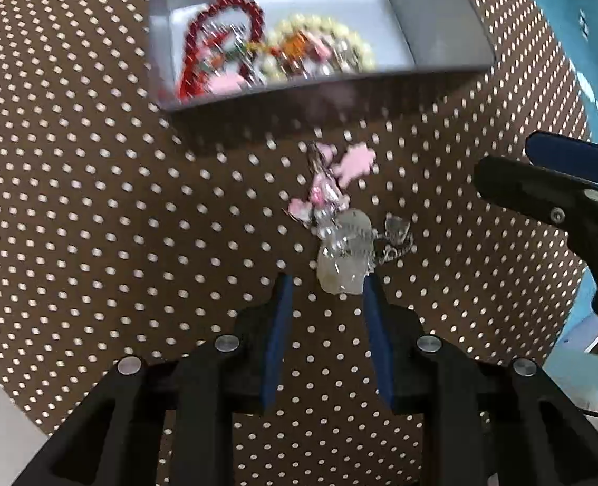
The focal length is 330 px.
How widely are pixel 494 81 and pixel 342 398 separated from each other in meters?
0.23

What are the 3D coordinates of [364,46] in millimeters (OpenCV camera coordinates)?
(36, -110, 155)

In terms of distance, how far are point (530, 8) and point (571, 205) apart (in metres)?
0.28

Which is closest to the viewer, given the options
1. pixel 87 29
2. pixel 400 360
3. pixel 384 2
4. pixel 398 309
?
pixel 400 360

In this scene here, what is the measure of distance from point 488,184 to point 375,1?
0.490 ft

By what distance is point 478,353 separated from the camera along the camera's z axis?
0.18 m

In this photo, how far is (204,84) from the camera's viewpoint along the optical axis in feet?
0.46

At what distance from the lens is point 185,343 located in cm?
15.1

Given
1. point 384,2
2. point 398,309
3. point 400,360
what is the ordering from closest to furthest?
1. point 400,360
2. point 398,309
3. point 384,2

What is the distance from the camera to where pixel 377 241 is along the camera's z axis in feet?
0.54

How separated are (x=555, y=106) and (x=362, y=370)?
0.25 m

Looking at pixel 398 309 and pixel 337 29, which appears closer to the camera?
pixel 398 309

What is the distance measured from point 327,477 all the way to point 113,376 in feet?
0.55

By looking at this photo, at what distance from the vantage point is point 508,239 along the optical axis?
0.588 ft

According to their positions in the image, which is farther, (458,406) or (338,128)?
(338,128)

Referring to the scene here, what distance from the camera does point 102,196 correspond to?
14.1cm

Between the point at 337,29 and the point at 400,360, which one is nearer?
the point at 400,360

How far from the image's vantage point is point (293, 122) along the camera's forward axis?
153 millimetres

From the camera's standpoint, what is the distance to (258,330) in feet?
0.29

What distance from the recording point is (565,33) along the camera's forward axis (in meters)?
0.52

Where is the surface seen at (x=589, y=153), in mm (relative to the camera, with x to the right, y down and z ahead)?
(125, -34, 93)

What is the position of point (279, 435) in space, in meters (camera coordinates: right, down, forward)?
(-0.013, 0.110, 0.161)

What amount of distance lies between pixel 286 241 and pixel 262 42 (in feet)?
0.34
